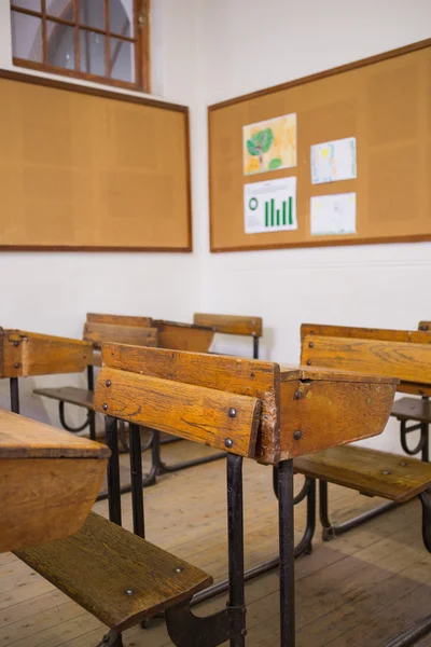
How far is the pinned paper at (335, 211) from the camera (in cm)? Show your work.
Opposite edges: (309, 214), (356, 214)
Actual span ≈ 26.4 cm
Apparent span = 356 − 309 = 47 px
Focal length ≈ 650 px
Depth = focal length × actual span ÷ apparent span = 650 × 26.4 ÷ 47 = 365.1 cm
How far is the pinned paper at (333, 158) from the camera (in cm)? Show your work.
Opposite edges: (333, 140), (333, 182)
Actual span ≈ 23.6 cm
Apparent span = 182 − 140 = 42 px
Depth = focal length × actual span ÷ apparent span = 650 × 23.6 ÷ 42 = 365.2 cm
